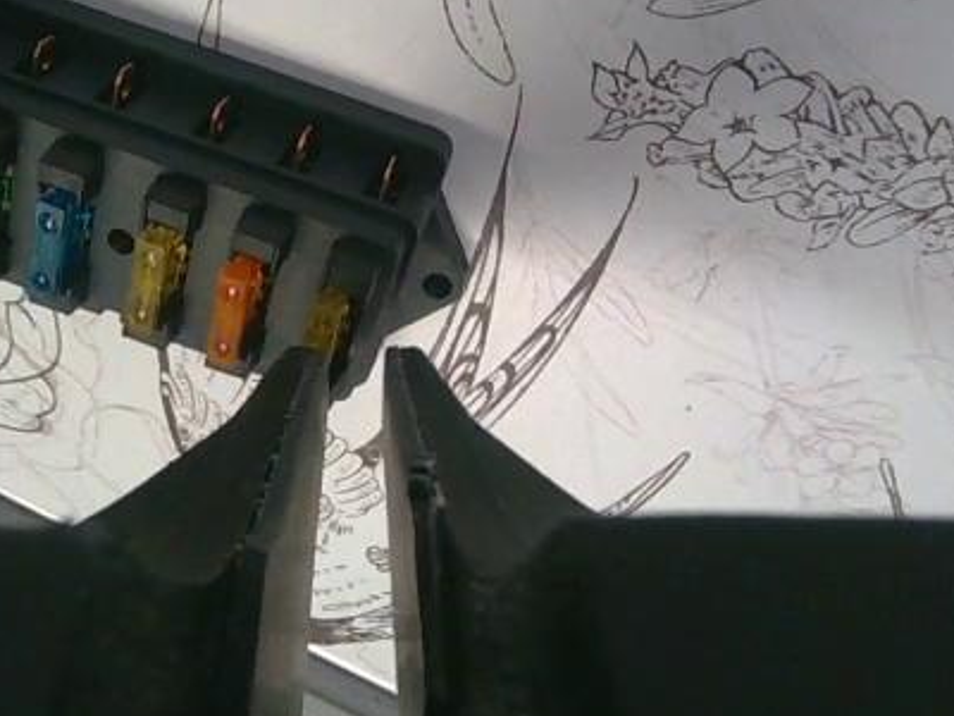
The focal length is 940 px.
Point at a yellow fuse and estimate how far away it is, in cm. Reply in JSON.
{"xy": [160, 254], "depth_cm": 14.6}
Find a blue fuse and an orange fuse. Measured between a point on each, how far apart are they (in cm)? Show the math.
Blue fuse: pixel (70, 165), depth ≈ 14.6 cm
Orange fuse: pixel (242, 282), depth ≈ 14.5 cm
Offset in the image plane ≈ 3.3 cm
Depth offset = 14.6 - 14.5 = 0.1 cm
Distance = √(offset in the image plane² + depth offset²) = √(3.3² + 0.1²) = 3.3 cm
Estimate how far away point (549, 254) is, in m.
0.172
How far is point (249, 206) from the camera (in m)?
0.147
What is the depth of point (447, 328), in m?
0.186
